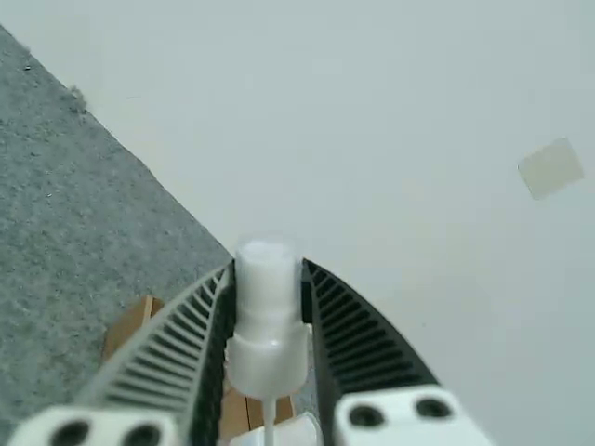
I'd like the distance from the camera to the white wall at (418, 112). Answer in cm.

54.5 cm

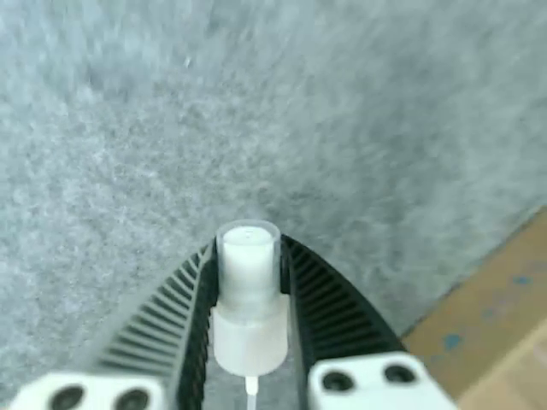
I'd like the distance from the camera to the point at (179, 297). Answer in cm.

10.1 cm

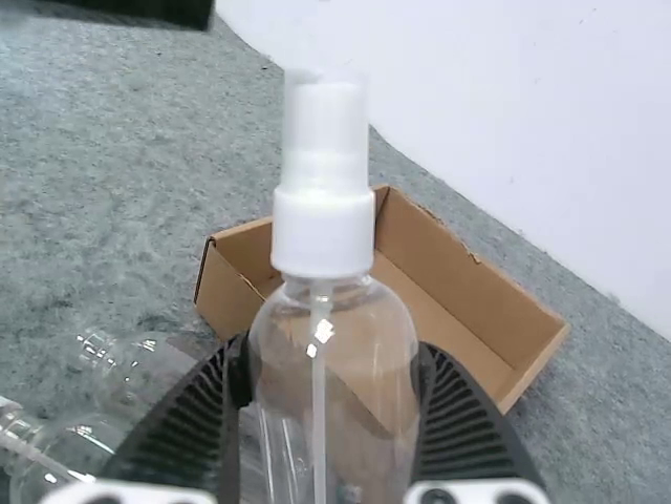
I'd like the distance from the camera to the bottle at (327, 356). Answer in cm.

10.7 cm

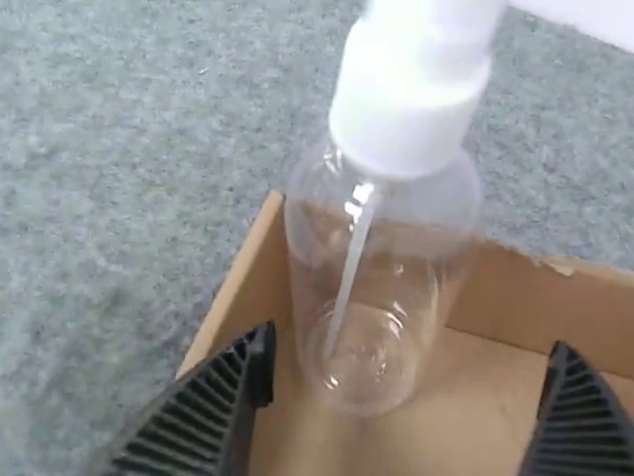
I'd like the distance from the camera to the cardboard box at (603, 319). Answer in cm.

17.7 cm

